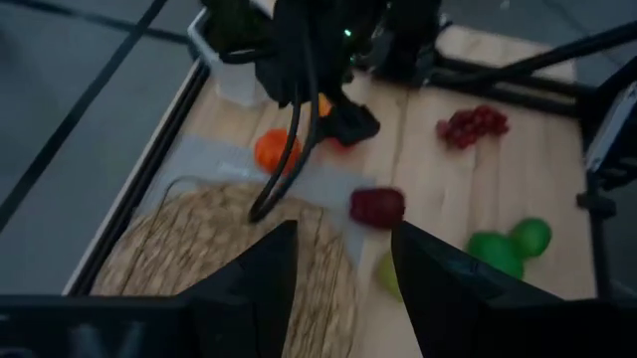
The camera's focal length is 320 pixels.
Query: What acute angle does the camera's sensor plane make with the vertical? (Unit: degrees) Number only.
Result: 65
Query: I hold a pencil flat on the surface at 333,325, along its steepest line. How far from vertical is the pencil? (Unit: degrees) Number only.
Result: 89
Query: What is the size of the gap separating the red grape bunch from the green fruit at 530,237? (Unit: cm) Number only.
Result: 15.0
